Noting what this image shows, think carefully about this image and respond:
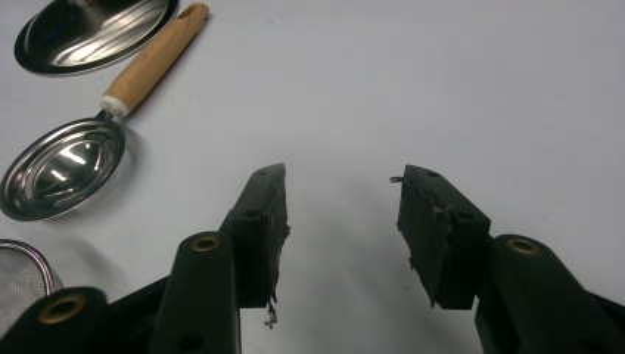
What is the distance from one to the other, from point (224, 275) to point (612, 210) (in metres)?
0.184

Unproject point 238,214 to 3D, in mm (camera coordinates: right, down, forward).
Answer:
(-18, 9, 76)

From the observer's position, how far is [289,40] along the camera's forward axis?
0.244m

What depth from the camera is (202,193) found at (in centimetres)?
18.2

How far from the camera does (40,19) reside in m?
0.290

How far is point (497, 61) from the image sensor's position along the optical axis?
210 mm

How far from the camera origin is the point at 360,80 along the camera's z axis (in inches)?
8.42

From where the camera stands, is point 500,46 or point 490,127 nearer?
point 490,127

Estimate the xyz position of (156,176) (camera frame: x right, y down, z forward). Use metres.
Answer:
(-0.093, 0.000, 0.192)

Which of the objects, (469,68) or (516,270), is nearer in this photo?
(516,270)

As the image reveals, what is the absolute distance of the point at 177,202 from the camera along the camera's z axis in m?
0.181

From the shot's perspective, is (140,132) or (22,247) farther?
(140,132)

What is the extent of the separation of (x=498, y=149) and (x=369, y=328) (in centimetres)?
11.9

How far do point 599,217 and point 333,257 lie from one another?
12.7 centimetres

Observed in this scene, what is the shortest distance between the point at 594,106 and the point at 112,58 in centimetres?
33.4

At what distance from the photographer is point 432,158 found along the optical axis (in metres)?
0.177

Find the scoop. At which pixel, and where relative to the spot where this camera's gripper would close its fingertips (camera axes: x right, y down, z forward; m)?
[62, 167], offset (-0.156, -0.012, 0.075)

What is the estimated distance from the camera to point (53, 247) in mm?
175
